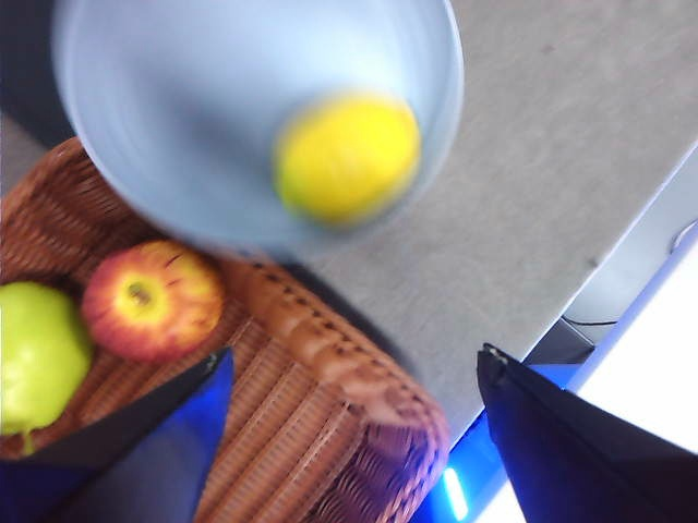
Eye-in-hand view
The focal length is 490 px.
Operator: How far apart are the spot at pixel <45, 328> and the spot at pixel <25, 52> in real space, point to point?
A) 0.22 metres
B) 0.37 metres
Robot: A
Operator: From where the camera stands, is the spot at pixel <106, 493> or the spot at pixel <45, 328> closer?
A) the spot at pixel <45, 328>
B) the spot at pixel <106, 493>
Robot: B
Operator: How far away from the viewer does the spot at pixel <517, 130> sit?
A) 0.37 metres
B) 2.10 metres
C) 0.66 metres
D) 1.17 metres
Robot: A
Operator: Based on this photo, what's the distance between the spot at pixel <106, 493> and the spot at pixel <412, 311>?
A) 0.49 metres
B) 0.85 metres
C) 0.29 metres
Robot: C
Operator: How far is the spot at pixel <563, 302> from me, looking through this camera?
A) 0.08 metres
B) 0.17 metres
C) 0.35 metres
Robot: C
